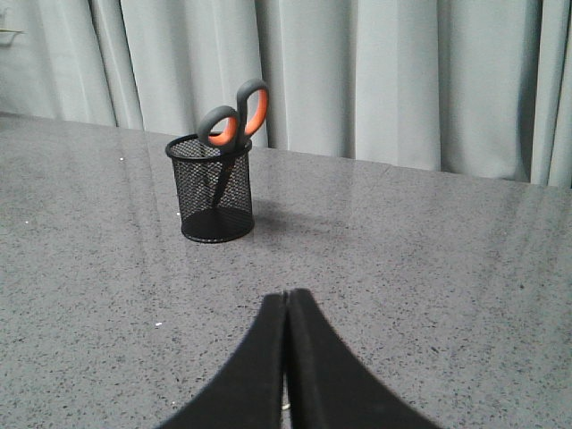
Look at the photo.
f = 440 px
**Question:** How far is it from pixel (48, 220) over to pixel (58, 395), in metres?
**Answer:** 0.284 metres

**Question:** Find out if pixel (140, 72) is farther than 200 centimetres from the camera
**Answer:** No

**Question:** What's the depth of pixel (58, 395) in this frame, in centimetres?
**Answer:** 29.0 centimetres

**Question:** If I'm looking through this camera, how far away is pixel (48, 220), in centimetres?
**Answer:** 51.8 centimetres

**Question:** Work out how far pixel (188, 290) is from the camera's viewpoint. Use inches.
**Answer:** 15.3 inches

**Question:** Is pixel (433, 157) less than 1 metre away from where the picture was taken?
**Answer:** Yes

